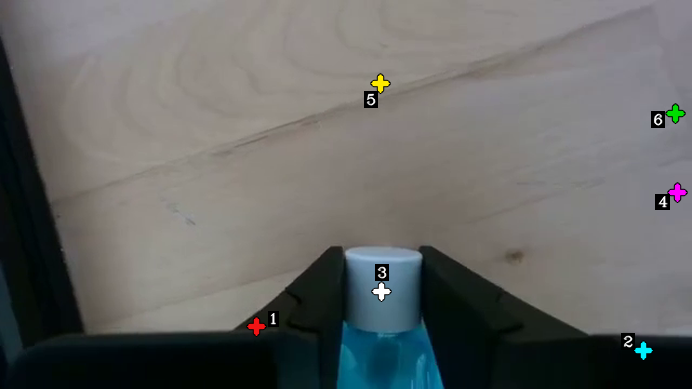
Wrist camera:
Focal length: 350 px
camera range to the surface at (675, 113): 10 cm.
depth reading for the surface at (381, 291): 10 cm.
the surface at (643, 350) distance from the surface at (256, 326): 5 cm.
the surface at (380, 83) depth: 11 cm.
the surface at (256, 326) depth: 6 cm.
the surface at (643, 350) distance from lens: 3 cm.
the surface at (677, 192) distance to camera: 11 cm.
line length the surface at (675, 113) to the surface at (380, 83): 9 cm.
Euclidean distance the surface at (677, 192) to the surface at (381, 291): 10 cm.
